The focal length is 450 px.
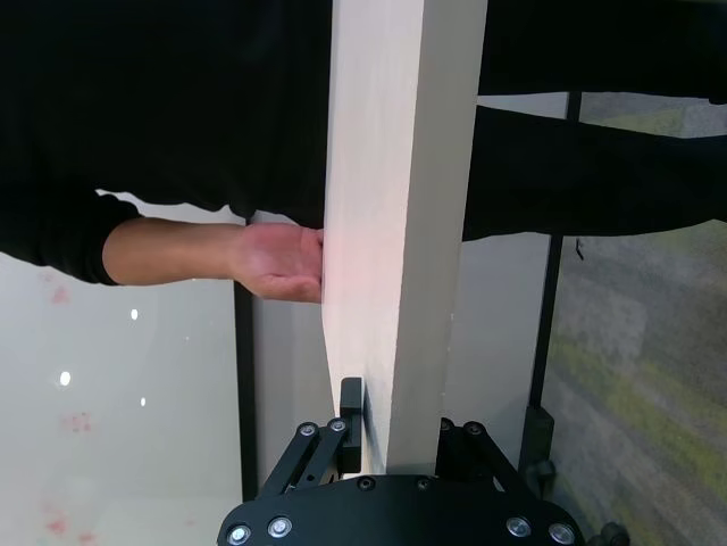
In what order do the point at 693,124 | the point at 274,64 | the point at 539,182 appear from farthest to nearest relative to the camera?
the point at 693,124 → the point at 539,182 → the point at 274,64

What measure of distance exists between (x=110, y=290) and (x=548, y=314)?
1406mm

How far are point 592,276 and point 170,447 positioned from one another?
1.444 metres

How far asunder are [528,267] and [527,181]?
3.102 ft

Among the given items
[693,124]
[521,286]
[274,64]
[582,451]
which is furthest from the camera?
[521,286]

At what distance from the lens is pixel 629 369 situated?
3.723 feet

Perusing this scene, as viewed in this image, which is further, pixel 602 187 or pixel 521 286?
pixel 521 286

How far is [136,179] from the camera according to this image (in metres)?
0.531

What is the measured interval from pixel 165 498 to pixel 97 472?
9.48 inches

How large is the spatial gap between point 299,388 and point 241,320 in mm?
303

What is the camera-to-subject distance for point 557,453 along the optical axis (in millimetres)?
1478

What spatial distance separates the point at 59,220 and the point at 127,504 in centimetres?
138.9

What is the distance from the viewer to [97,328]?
1.360 meters

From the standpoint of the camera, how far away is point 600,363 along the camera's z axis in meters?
1.253

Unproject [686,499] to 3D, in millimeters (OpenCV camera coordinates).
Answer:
(717, 485, 966)

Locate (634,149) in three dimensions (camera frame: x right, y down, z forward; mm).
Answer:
(395, -183, 631)

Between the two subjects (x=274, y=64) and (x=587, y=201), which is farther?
(x=587, y=201)

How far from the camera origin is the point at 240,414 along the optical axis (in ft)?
4.847

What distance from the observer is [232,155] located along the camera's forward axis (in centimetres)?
52.1

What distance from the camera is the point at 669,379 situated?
3.317ft

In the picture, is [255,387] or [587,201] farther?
[255,387]

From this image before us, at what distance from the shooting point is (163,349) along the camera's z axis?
140.4cm

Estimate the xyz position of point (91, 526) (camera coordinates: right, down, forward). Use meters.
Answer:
(-0.920, 0.855, 1.521)
